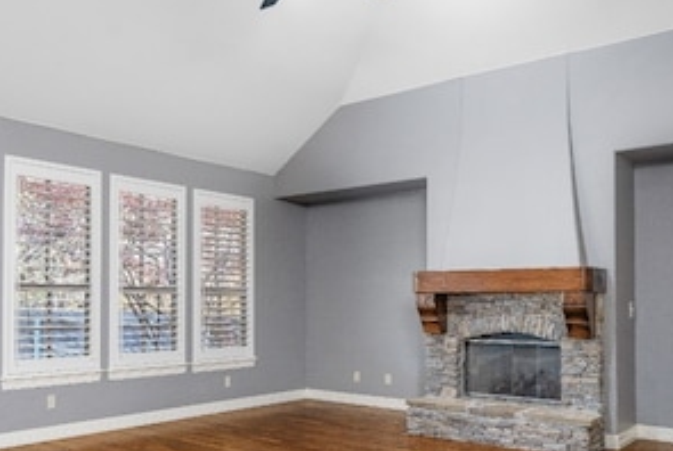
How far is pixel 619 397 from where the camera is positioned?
5.90m

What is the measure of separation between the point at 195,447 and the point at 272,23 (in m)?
3.84

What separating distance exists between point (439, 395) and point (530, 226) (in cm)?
186

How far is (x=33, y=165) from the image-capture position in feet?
18.4

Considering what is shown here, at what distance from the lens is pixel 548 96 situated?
6353mm

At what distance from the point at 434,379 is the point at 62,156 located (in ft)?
13.8

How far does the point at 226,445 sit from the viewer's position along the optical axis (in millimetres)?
5478

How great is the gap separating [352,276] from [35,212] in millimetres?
3931

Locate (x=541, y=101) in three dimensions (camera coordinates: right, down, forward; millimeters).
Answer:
(1804, -1087, 6378)

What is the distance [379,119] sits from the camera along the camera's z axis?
7402 millimetres

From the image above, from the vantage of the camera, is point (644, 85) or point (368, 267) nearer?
point (644, 85)

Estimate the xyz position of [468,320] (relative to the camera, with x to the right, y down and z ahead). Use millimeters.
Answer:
(1258, 955, 6567)

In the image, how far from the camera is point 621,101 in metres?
6.02

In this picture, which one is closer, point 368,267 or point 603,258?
point 603,258

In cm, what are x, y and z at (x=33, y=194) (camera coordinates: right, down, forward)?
(-273, -28, 561)

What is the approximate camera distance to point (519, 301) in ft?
20.7

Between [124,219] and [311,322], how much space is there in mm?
3041

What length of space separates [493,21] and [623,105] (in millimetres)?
1335

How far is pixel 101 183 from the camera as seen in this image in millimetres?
6153

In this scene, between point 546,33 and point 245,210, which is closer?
point 546,33

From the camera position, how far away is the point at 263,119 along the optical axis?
7.21m
